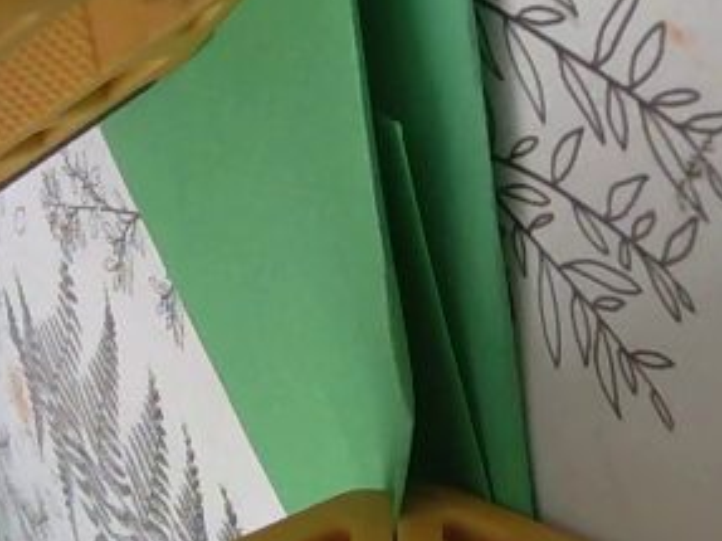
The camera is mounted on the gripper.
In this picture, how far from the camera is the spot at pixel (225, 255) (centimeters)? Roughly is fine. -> Estimated at 12 centimeters.
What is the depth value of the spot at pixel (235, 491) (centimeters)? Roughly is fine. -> About 15 centimeters.
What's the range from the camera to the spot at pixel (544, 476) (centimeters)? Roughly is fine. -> Its depth is about 8 centimeters.
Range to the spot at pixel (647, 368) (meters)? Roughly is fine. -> The depth is 0.07 meters.
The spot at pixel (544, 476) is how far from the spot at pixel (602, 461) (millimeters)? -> Looks like 8 millimeters.
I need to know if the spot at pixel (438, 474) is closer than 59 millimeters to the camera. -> no
